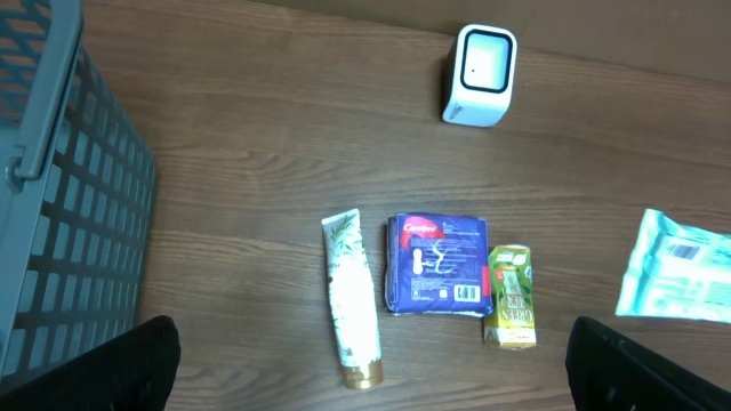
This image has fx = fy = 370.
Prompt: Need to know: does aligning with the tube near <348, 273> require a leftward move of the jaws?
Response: Yes.

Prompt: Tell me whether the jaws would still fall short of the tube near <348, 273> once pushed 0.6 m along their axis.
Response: No.

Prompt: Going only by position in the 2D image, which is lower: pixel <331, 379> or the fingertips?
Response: Pixel <331, 379>.

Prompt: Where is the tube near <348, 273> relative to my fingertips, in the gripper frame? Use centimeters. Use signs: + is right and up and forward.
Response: [-2.3, -19.7, 29.6]

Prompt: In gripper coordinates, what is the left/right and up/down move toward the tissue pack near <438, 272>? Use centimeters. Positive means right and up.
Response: [8.6, -20.2]

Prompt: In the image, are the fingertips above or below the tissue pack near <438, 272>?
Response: Below.

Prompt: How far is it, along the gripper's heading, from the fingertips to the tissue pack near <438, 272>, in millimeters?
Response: 305

